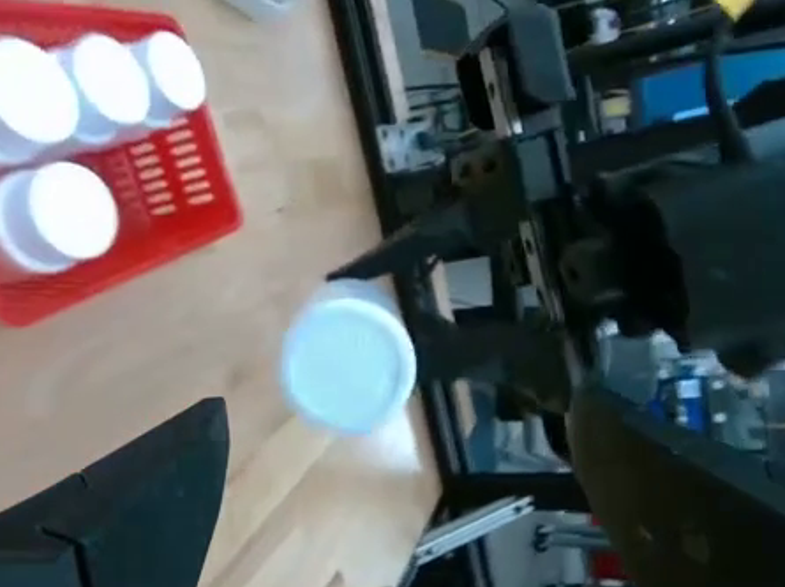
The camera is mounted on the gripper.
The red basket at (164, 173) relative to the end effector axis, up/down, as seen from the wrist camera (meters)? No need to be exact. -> 0.02 m up
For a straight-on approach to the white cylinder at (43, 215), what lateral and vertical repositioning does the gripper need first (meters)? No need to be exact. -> 0.12 m to the left, 0.02 m up
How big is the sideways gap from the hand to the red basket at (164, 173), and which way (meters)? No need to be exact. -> 0.11 m to the left
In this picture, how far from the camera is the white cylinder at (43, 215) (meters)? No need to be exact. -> 0.20 m
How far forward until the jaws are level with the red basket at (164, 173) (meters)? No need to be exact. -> 0.23 m
